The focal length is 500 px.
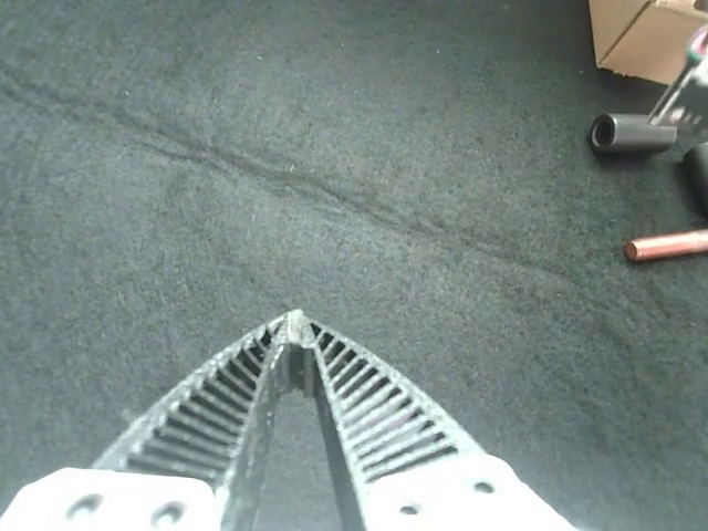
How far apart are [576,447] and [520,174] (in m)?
0.11

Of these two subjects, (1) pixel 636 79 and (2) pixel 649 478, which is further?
(1) pixel 636 79

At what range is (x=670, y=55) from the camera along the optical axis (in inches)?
9.35

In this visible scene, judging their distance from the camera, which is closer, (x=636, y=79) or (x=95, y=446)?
(x=95, y=446)

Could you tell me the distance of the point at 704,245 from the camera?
0.21 m

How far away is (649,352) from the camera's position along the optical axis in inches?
7.54

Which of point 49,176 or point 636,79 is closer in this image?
point 49,176

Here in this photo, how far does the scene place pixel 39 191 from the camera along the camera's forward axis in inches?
6.65

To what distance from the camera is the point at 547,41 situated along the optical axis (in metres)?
0.25

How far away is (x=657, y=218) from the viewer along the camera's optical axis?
21.8 centimetres

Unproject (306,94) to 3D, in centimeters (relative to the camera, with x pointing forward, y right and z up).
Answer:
(20.7, -1.4, 6.7)

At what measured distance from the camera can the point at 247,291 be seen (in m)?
0.17

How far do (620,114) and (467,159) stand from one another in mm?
71

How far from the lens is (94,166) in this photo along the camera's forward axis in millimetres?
176

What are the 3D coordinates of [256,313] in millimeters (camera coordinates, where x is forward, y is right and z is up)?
(168, -29, -19)

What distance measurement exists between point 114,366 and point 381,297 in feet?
0.29

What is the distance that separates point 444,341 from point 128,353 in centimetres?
10.4

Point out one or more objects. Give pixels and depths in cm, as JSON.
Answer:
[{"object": "loose sleeve", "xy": [628, 135], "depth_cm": 21.7}]
